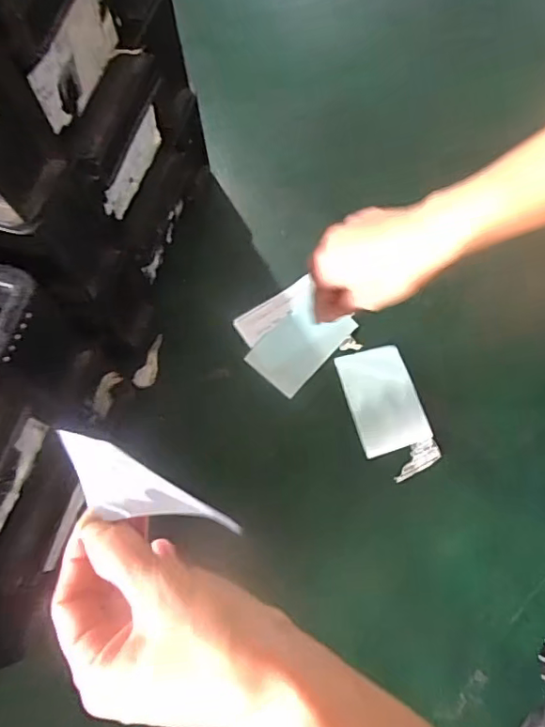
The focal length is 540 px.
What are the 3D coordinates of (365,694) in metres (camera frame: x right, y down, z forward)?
(0.038, 0.134, 0.220)

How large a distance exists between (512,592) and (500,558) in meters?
0.03

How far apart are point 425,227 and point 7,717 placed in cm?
56.7

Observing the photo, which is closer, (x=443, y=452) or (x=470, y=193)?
(x=470, y=193)

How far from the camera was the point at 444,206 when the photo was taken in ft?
1.11

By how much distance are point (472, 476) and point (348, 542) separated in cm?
13.1

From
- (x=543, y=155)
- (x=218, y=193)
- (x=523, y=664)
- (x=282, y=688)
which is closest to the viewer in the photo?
(x=282, y=688)

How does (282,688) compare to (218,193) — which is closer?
(282,688)

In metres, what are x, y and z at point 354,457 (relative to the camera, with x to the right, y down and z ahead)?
(0.076, 0.087, 0.499)

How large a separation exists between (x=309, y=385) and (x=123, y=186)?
0.24m

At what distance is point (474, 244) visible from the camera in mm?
336

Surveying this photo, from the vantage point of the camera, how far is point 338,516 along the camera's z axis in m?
0.48

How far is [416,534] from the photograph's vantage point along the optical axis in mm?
477

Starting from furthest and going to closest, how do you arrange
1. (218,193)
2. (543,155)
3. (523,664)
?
(218,193), (523,664), (543,155)

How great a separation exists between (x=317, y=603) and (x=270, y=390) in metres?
0.19

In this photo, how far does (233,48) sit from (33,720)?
0.79 metres

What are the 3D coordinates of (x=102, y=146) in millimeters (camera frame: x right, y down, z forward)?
(-116, -150, 374)

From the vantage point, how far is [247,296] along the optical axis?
2.074ft

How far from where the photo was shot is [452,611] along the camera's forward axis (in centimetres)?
45.4

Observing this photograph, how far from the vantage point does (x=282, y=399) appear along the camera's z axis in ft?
1.70

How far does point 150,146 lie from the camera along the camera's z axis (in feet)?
1.56

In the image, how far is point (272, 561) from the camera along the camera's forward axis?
17.87 inches
